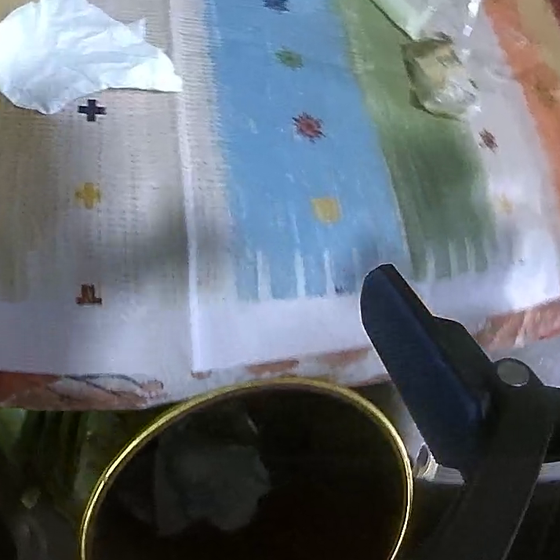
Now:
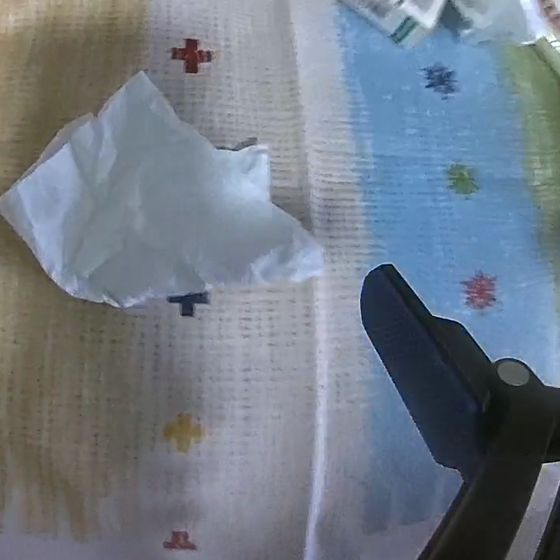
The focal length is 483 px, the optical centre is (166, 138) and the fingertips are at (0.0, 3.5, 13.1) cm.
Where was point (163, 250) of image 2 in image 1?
[76, 76]
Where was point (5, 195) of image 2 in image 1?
out of view
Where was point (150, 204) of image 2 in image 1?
[70, 50]
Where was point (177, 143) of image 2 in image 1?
[88, 15]
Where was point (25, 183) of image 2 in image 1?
out of view
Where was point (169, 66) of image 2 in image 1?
out of view
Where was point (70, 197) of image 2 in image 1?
[17, 44]
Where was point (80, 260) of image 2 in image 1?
[21, 81]
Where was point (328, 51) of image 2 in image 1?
out of view
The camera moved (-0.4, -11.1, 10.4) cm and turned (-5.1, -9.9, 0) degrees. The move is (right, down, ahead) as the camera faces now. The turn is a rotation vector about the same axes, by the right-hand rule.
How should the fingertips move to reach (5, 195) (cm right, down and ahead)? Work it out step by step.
In image 1: out of view, so can't triangulate
Depth by eye: about 18.3 cm
Right of the camera: about -6.4 cm
Down from the camera: about 2.2 cm
Offset = (right, down, depth) - fingertips = (-6.4, 2.2, 18.3) - (0.0, 3.5, 13.1) = (-6.4, -1.3, 5.2) cm
Between the fingers? no
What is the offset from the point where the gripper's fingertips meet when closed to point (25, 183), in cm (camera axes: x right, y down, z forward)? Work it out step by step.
In image 1: out of view, so can't triangulate
Depth by eye: about 18.4 cm
Right of the camera = (x - centre x) * depth / focal length = (25 - 166) * 18.4 / 483 = -5.4 cm
Down from the camera = (y - centre y) * depth / focal length = (183 - 138) * 18.4 / 483 = 1.7 cm
Offset = (right, down, depth) - fingertips = (-5.4, 1.7, 18.4) - (0.0, 3.5, 13.1) = (-5.4, -1.8, 5.3) cm
Between the fingers? no
